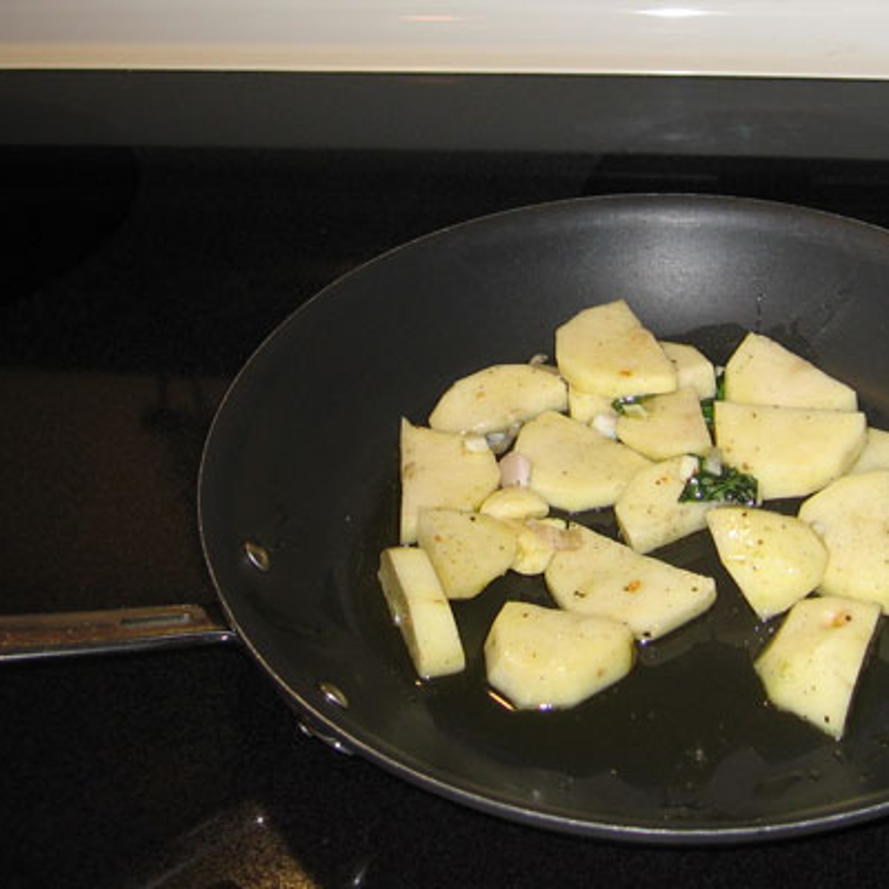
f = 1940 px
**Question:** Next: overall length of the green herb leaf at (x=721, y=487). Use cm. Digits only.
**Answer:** 2.4

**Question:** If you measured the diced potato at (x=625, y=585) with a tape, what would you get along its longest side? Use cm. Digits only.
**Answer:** 5.1

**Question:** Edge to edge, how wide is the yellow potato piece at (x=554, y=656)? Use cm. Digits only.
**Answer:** 2.9

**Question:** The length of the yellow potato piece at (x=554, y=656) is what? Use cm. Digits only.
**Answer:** 4.5

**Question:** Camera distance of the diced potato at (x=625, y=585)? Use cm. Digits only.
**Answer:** 60.5

